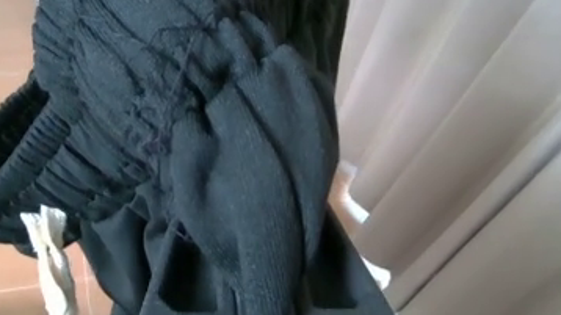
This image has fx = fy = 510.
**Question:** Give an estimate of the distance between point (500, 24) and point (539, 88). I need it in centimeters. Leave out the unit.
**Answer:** 15.4

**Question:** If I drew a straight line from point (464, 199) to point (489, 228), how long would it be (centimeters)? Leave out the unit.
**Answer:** 14.2

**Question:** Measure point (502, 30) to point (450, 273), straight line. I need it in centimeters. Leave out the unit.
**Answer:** 53.1

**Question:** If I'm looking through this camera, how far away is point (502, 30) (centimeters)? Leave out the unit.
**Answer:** 105.2

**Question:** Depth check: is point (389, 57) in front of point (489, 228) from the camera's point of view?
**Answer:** Nope.

